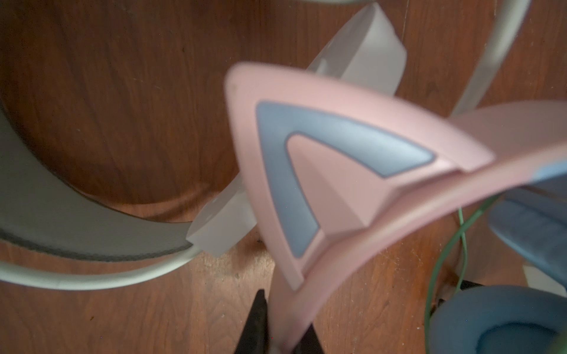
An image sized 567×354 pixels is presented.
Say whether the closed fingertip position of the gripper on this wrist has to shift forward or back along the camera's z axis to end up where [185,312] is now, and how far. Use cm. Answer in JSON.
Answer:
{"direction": "forward", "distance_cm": 6.9}

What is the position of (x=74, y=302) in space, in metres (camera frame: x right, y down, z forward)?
(-0.143, 0.079, 0.139)

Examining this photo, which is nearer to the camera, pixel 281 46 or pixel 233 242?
pixel 233 242

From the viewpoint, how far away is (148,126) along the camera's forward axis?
131 millimetres

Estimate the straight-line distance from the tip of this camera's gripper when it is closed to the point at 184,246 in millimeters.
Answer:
54

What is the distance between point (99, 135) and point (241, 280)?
14.1 cm

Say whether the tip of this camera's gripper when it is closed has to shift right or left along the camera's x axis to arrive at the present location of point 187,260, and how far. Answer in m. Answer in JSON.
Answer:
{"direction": "left", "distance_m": 0.048}

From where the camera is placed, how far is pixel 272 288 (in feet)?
0.253

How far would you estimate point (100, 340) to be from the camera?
5.88 inches

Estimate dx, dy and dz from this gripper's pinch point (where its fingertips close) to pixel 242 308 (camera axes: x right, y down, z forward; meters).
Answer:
(-0.032, 0.055, 0.084)

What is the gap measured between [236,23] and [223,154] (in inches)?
3.24

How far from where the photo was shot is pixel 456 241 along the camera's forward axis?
0.817ft

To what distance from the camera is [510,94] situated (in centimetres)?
22.3

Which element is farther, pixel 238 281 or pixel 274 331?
pixel 238 281

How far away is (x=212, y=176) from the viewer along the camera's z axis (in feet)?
0.487

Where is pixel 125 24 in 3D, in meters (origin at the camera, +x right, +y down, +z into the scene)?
(-0.090, -0.086, 0.117)

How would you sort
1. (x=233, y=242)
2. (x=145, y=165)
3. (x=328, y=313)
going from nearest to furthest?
(x=233, y=242), (x=145, y=165), (x=328, y=313)

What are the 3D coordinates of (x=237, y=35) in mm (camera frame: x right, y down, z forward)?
(-28, -93, 134)

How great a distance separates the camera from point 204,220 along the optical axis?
0.337 ft

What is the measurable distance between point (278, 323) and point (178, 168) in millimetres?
116

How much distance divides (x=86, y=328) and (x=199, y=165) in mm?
139

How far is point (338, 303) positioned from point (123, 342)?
19.3 centimetres

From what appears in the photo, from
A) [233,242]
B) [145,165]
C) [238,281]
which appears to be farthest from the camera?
[238,281]

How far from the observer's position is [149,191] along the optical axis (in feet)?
0.454

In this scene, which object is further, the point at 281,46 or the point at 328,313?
the point at 328,313

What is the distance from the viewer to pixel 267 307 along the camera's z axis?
8.0 centimetres
